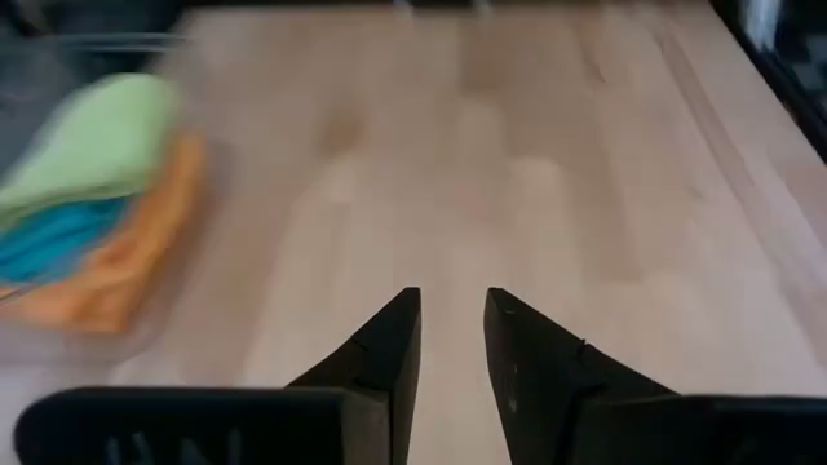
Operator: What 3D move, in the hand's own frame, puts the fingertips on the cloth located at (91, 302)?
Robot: 0.238 m left; 0.086 m down; 0.158 m forward
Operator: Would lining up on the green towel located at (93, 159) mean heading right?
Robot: No
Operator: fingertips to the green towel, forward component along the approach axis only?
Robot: 0.175 m
